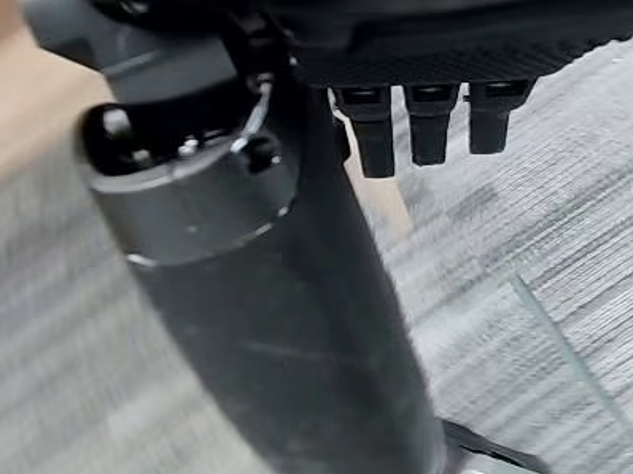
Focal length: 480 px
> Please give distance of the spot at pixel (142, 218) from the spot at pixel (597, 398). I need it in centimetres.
56.3 cm.
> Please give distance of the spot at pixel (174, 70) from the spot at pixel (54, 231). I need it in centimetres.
70.6 cm.
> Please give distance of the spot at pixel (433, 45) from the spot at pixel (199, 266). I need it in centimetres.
4.5 cm.
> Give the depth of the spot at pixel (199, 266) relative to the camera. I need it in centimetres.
7.4 cm.
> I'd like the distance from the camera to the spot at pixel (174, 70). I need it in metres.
0.065 m.
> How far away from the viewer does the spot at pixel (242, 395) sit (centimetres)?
8.9 cm.
